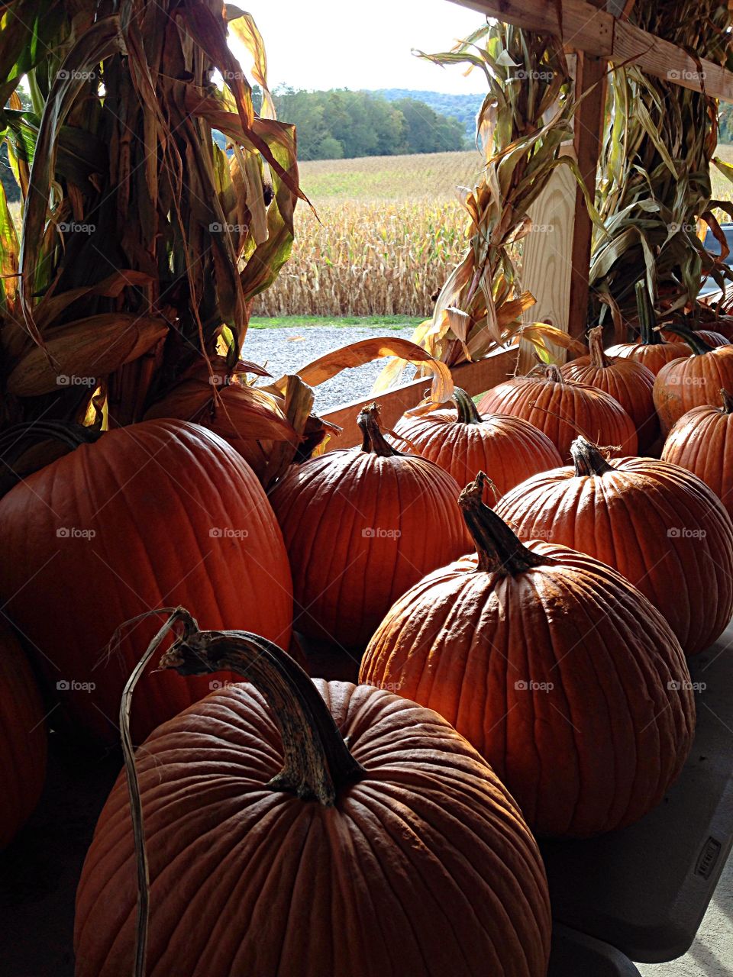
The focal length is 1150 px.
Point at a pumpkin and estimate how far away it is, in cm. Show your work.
Pixel: (544, 676)
Endpoints: (430, 574), (665, 788)
Size in the image = √((665 - 430)² + (788 - 574)²) = 318 px
Real size ≈ 28.1 cm
Depth = focal length × real size / size in the image = 1150 × 28.1 / 318 = 101.6 cm
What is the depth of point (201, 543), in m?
1.035
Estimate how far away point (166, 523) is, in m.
1.021
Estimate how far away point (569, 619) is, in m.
1.013
